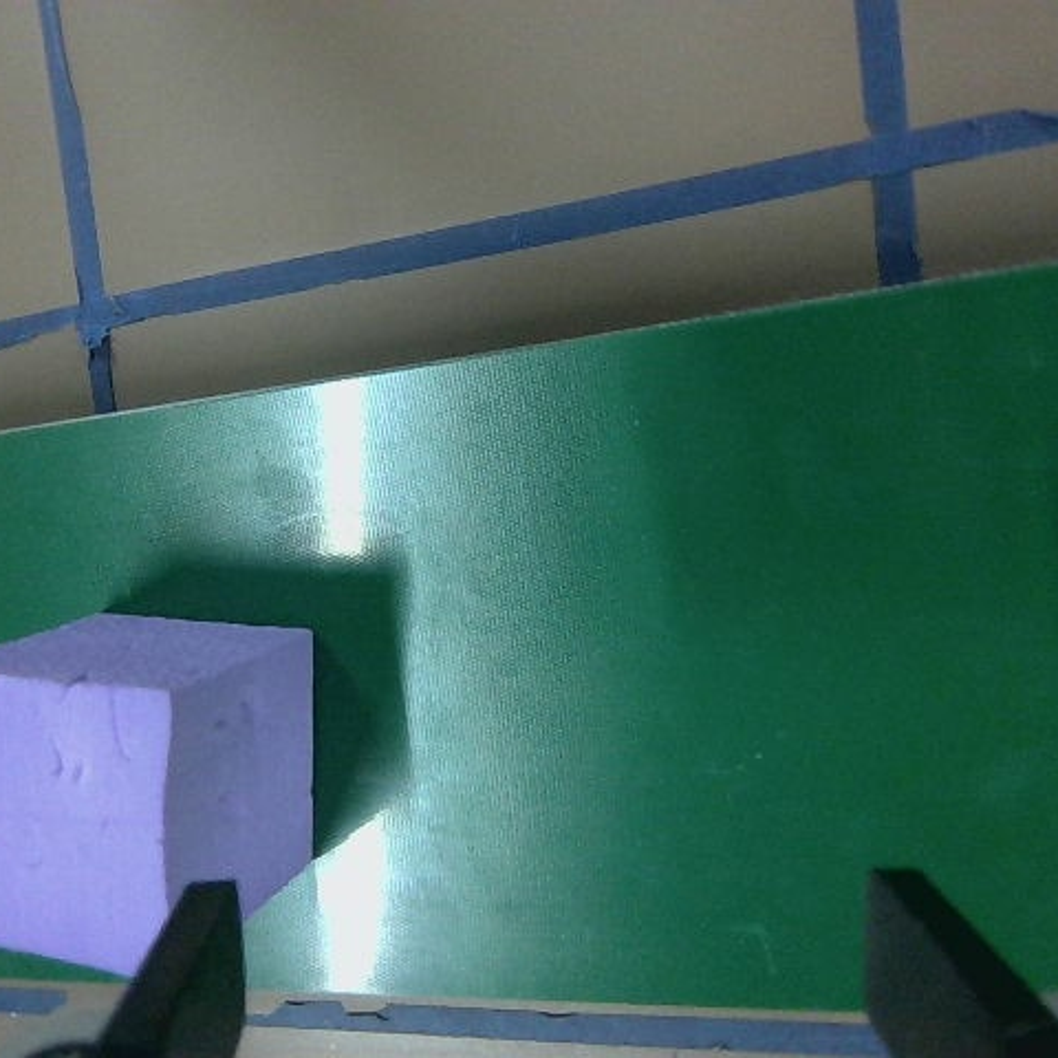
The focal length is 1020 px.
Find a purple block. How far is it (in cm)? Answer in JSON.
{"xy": [113, 803], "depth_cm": 20.4}
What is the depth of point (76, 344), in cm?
33.6
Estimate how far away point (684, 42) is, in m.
0.271
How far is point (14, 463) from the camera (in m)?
0.264
